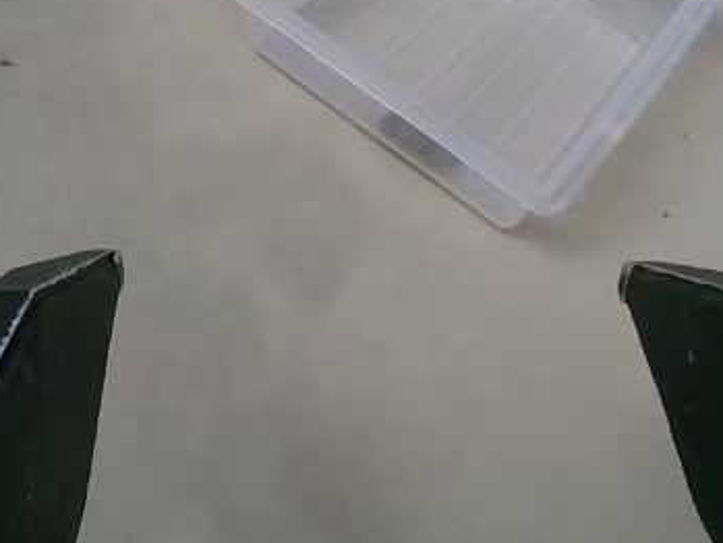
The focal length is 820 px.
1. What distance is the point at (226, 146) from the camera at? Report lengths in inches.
8.3 in.
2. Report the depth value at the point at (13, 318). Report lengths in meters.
0.072 m.
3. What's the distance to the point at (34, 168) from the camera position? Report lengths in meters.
0.196 m.
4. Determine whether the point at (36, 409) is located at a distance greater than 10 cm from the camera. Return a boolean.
False
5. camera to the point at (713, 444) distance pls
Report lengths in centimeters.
8.8 cm.
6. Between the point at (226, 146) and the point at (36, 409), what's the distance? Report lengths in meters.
0.146 m.
